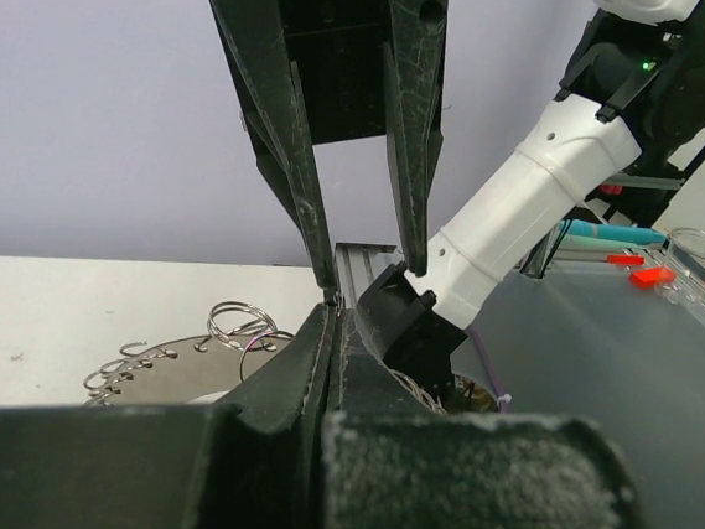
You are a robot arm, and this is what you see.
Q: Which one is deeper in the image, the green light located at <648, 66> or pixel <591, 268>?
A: pixel <591, 268>
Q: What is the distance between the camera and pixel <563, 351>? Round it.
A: 59 cm
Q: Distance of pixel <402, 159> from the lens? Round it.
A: 15 cm
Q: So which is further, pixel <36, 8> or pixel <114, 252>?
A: pixel <114, 252>
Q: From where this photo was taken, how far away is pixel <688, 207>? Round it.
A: 211 cm
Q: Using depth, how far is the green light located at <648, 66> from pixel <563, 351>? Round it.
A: 36 cm
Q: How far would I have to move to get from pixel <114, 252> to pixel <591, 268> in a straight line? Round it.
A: 72 cm
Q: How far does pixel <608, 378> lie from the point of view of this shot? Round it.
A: 56 cm
